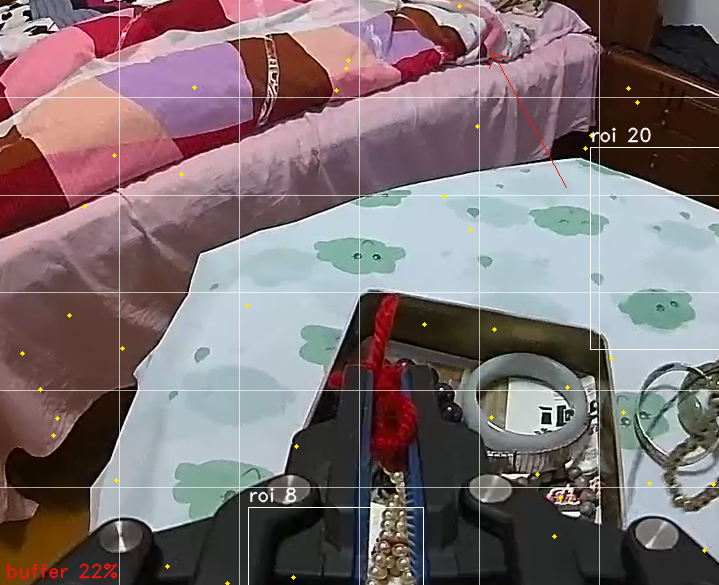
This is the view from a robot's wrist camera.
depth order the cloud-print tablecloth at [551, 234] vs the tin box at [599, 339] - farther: the cloud-print tablecloth
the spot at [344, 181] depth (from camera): 100.2 cm
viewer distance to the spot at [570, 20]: 155.0 cm
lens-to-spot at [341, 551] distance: 7.4 cm
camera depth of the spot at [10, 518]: 77.0 cm
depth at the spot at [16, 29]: 120.8 cm
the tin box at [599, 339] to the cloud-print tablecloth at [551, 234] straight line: 16.5 cm
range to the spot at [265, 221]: 91.2 cm
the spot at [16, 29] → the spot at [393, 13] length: 109.2 cm
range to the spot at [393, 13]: 124.5 cm
